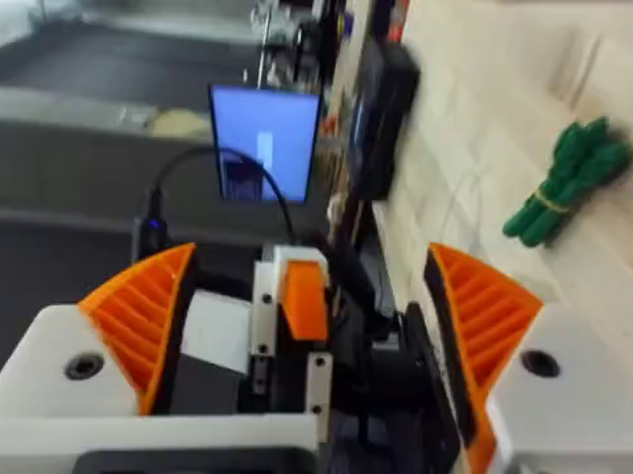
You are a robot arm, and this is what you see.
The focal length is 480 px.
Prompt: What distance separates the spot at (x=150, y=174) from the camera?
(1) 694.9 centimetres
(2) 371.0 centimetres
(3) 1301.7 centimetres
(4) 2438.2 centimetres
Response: (2)

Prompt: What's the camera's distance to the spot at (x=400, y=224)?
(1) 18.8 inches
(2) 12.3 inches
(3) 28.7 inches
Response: (3)

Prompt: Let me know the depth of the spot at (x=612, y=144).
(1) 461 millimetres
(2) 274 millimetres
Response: (2)

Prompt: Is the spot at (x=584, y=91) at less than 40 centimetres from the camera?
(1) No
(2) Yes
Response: (2)

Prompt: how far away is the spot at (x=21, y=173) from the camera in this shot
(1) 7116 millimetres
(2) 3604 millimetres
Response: (2)

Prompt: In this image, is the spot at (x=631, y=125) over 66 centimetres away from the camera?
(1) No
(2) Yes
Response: (1)

